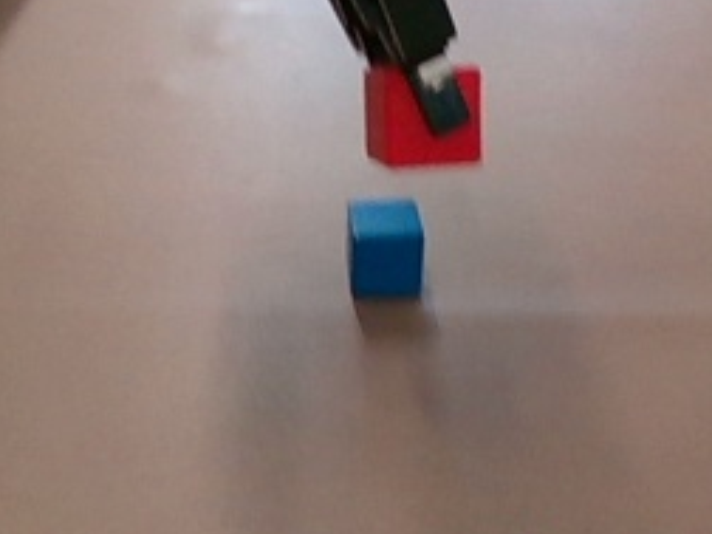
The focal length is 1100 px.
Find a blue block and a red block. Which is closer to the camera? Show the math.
Blue block: pixel (382, 224), depth ≈ 76.5 cm
Red block: pixel (402, 139), depth ≈ 61.8 cm
Depths: 61.8 < 76.5
Answer: red block
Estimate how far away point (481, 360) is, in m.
0.727
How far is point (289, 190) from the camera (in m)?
0.906
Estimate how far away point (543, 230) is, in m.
0.878
